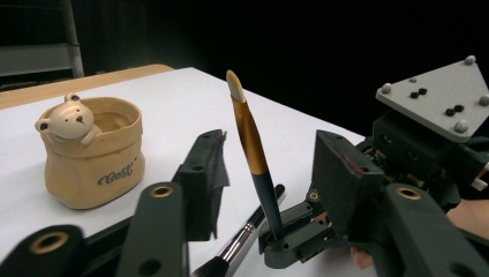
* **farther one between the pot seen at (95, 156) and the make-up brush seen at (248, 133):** pot
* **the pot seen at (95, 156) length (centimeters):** 10.2
